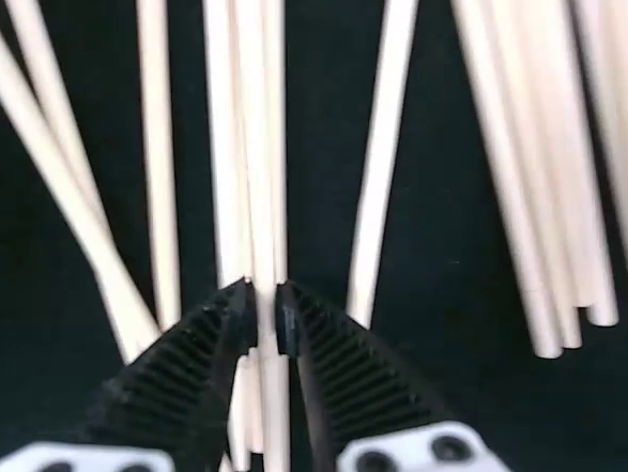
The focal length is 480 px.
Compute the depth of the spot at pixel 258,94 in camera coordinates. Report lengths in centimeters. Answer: 11.3 cm
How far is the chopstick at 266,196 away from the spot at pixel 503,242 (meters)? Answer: 0.065 m
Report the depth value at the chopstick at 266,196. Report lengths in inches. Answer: 4.7 in
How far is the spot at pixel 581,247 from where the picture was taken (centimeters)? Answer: 13.2 cm
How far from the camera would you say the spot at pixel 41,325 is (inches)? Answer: 5.1 in
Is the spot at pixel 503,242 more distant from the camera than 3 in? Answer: Yep
